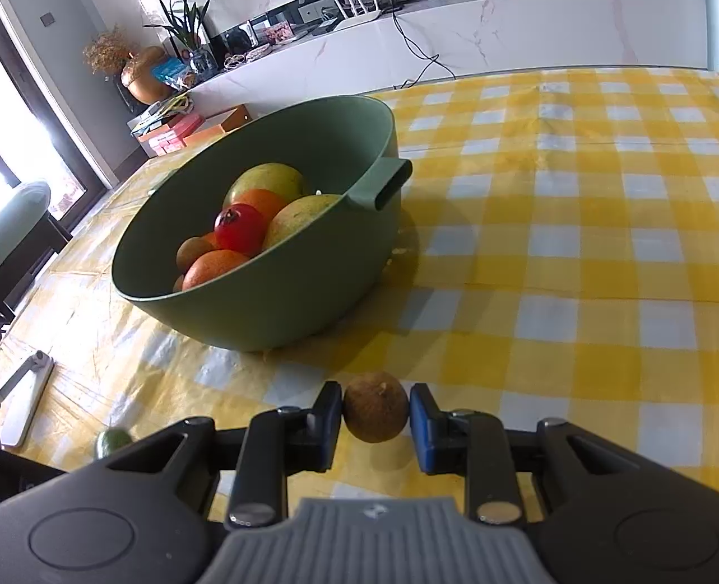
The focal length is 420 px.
How far is the small brown round fruit seen at [375, 413] to the green bowl seen at [294, 303]?
They're about 7.9 centimetres apart.
Compare the small brown round fruit seen at [375, 413] with the surface at [227, 96]: which one is closer to the camera?
It's the small brown round fruit seen at [375, 413].
Quick check: how far is the surface at [227, 96] from the table seen at [636, 275]?
Estimated: 213.0 centimetres.
Is it the green bowl seen at [294, 303] or the surface at [179, 276] that's farther from the camera?
The more distant is the surface at [179, 276].
nearer the camera? the table seen at [636, 275] or the surface at [430, 39]
Pretty sure it's the table seen at [636, 275].
How far back from the lens is the surface at [493, 446]?
It's about 7.9 centimetres away.
